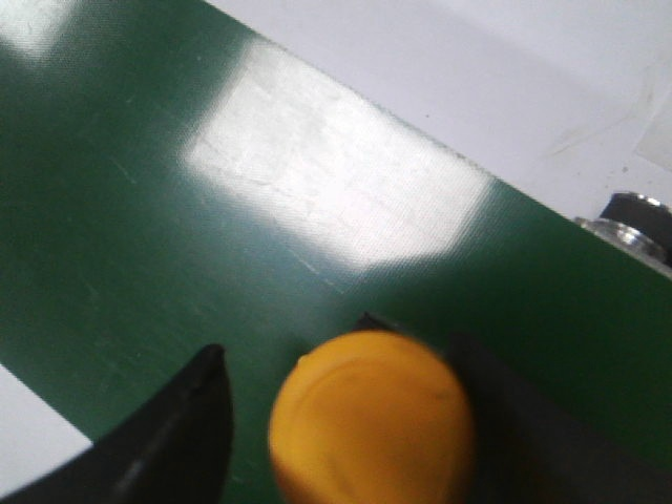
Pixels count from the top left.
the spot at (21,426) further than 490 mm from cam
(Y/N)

N

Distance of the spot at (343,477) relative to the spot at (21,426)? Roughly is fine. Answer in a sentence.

Measured point to point, the spot at (21,426) and the spot at (343,477) are 235 mm apart.

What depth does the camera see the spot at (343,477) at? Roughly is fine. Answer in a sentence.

The distance between the lens and the spot at (343,477) is 88 mm.

